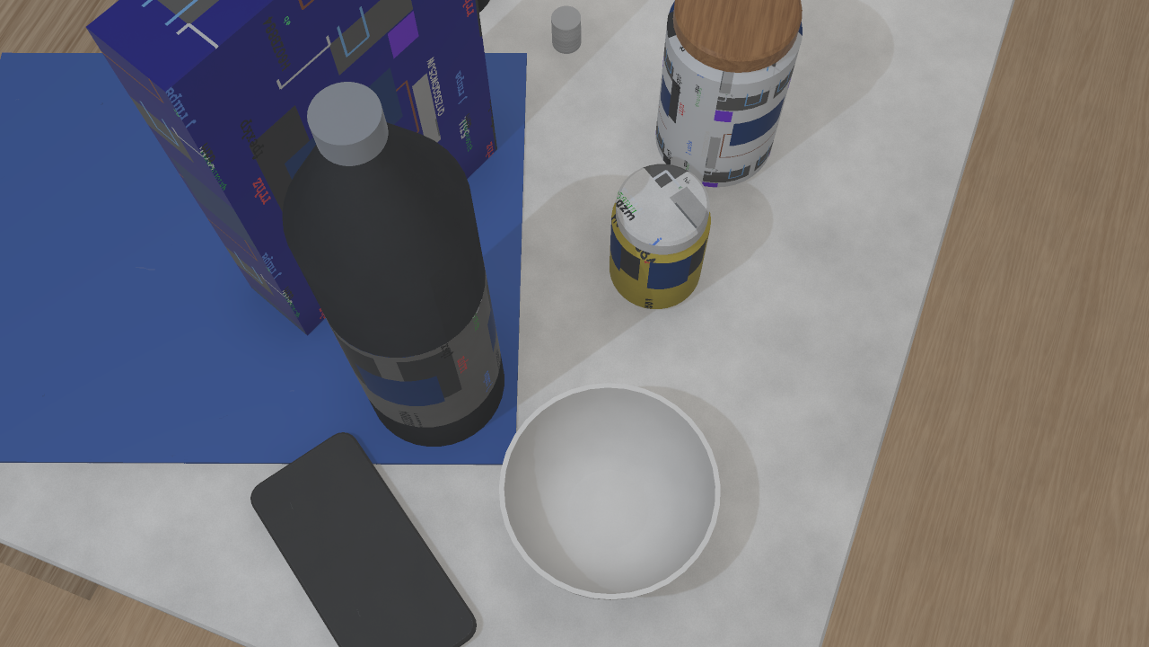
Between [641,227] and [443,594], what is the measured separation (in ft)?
0.814

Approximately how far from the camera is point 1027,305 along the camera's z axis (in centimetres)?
177.8

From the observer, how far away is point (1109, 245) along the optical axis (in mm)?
1816

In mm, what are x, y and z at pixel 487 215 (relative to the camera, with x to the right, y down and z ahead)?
(-60, -75, 794)

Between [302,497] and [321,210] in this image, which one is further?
[302,497]

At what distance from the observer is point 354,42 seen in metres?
0.592

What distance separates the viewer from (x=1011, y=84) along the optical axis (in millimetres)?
1937

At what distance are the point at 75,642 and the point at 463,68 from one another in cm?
123.9

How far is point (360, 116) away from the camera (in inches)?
18.07

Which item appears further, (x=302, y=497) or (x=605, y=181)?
(x=605, y=181)

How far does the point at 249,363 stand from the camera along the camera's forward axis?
29.60 inches

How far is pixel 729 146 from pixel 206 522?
0.408 meters

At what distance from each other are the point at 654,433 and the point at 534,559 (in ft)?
0.359

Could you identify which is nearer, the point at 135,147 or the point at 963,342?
the point at 135,147

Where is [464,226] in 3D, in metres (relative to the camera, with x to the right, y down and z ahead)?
(-0.050, -0.044, 0.525)

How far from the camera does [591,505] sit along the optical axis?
711mm

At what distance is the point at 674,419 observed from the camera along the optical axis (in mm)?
690
